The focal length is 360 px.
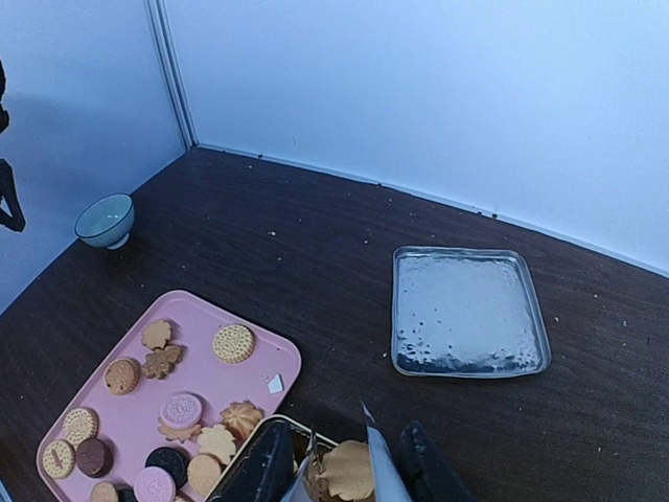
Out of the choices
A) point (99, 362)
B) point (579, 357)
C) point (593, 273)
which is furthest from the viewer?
point (593, 273)

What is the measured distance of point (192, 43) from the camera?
0.61 meters

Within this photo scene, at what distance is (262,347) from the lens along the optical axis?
0.38 m

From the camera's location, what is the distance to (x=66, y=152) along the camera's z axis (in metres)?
0.52

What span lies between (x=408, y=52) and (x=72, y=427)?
2.138 ft

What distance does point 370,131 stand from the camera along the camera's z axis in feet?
1.88

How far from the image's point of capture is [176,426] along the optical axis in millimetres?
293

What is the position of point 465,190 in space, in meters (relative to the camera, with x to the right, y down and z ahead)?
(0.210, -0.095, 0.560)

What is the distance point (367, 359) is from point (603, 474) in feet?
0.96

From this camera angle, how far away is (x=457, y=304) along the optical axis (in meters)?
0.41

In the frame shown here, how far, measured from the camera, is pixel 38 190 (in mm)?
489

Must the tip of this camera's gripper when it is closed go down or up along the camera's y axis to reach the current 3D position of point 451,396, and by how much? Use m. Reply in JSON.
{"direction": "down", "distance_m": 0.097}

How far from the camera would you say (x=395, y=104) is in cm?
52.1

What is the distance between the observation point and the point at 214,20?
55.2cm

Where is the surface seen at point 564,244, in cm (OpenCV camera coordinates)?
(35.1, -0.6, 47.7)

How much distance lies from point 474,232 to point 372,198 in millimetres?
173

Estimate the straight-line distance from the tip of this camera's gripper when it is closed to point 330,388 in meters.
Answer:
0.27

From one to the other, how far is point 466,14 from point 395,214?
0.32 metres

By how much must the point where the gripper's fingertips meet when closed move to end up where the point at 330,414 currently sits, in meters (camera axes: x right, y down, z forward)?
(-0.010, 0.110, 0.234)

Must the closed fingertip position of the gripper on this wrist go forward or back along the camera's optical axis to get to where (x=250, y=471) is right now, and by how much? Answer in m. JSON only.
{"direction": "back", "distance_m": 0.026}

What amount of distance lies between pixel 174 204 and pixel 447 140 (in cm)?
48.6

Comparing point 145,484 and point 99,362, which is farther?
point 99,362

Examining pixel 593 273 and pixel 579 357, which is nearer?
pixel 579 357

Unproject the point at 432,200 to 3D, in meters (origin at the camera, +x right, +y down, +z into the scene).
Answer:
(0.153, -0.079, 0.569)

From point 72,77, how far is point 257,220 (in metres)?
0.47

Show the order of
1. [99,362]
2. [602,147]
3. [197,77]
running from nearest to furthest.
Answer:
[99,362] → [602,147] → [197,77]

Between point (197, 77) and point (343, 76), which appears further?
point (197, 77)
